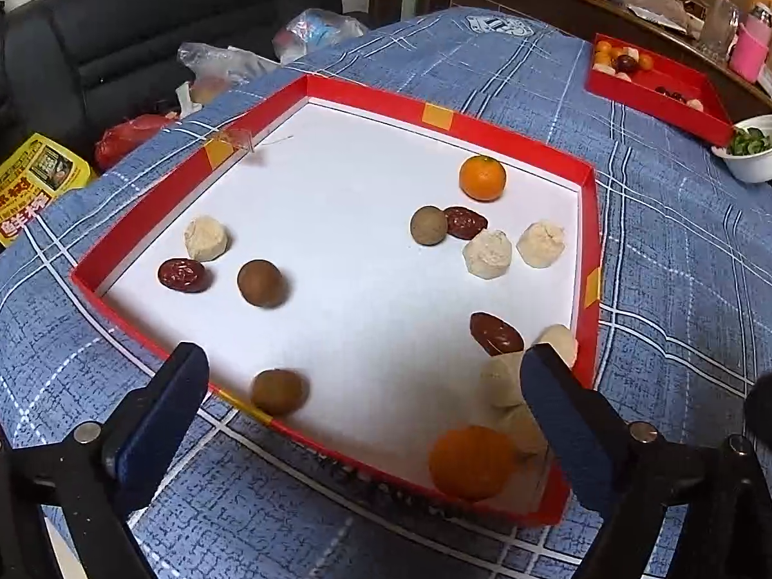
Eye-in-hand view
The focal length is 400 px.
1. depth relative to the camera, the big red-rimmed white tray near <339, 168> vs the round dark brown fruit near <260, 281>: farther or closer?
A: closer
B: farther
B
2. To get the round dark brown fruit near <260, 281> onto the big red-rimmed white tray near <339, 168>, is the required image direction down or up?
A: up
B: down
A
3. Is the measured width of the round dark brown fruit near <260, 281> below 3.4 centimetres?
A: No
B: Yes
B
